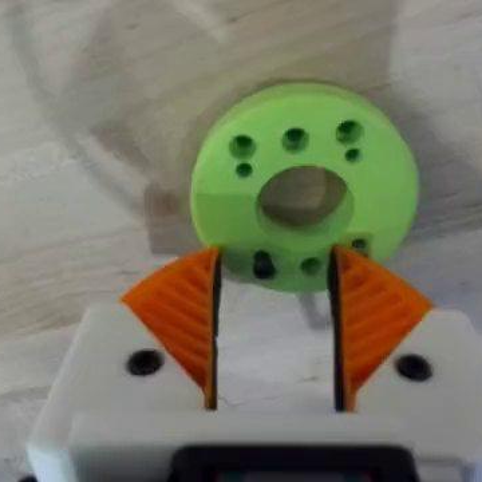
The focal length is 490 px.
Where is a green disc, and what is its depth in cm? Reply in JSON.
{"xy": [301, 125], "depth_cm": 17.1}
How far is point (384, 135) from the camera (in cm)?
17.4
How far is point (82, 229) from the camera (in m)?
0.218
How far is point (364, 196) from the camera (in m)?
0.194
